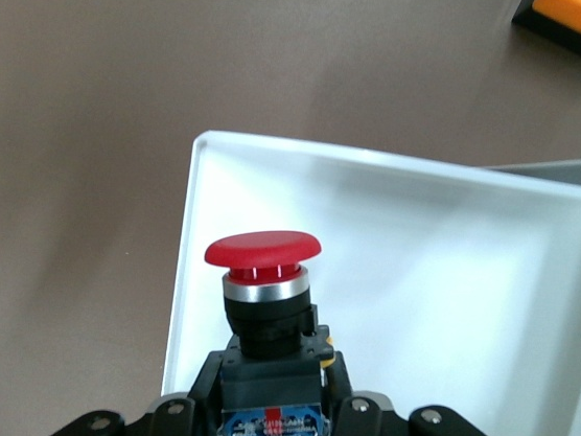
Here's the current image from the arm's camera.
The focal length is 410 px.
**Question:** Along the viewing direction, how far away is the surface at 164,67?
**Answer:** 35.8 centimeters

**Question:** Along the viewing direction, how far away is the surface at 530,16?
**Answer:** 31.3 centimeters

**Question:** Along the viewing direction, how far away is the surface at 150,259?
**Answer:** 38.2 centimeters

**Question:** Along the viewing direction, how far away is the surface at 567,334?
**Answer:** 22.3 centimeters

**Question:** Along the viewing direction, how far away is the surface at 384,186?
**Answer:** 20.9 centimeters

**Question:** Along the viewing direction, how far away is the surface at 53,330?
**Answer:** 39.7 centimeters

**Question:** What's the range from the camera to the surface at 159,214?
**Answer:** 37.6 centimeters

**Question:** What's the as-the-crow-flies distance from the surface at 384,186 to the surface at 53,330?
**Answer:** 36.0 centimeters

